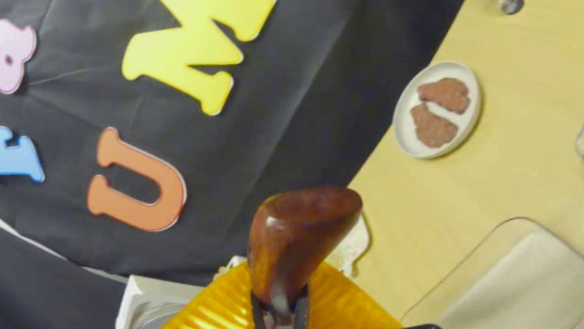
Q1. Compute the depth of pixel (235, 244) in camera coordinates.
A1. 85.4 centimetres

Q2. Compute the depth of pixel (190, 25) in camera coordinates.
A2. 60.2 centimetres

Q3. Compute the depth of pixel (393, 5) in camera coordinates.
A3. 59.0 centimetres

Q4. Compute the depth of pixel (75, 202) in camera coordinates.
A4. 72.1 centimetres

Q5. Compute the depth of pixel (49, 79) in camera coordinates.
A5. 59.3 centimetres

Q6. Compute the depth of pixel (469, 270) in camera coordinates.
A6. 34.4 centimetres

